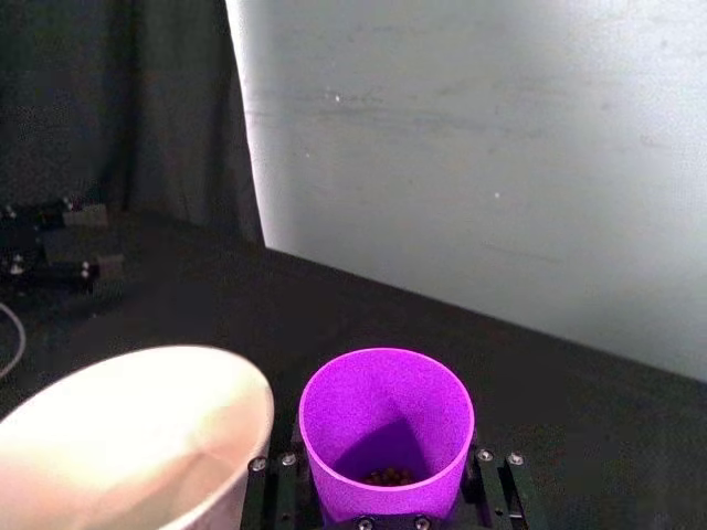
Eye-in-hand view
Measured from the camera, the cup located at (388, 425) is 168 mm away.
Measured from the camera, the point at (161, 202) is 916 mm away.
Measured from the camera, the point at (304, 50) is 825 mm away.
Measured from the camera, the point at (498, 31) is 610 mm away.
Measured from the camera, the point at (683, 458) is 277 mm away.
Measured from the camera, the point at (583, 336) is 688 mm away.
